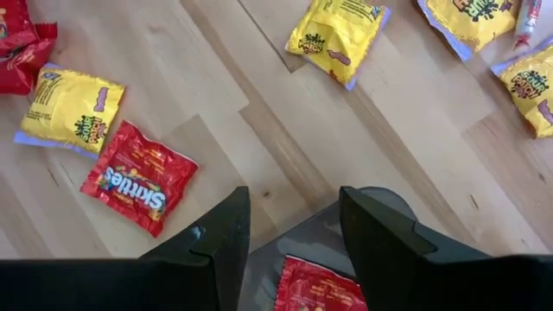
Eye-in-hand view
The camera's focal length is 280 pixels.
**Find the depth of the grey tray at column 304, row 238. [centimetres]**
23.7

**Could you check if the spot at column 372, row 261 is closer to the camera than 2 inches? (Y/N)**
N.

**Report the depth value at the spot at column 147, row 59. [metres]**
0.254

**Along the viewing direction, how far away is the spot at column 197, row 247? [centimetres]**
6.2

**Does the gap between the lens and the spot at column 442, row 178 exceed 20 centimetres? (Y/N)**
Y.

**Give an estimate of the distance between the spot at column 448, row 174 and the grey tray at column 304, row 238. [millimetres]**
133

